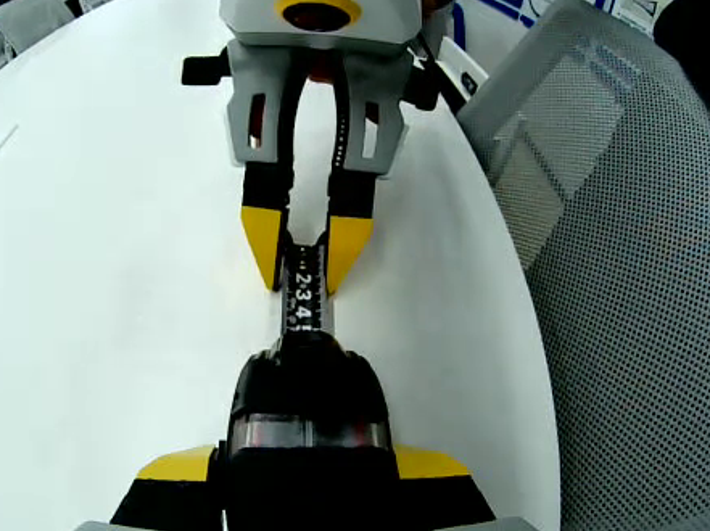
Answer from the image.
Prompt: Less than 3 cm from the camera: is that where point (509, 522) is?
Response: No

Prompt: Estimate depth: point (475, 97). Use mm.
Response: About 327 mm from the camera.

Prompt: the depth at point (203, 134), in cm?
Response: That's 26.3 cm.

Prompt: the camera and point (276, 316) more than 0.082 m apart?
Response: Yes

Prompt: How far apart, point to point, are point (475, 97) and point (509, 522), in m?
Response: The distance is about 0.377 m.

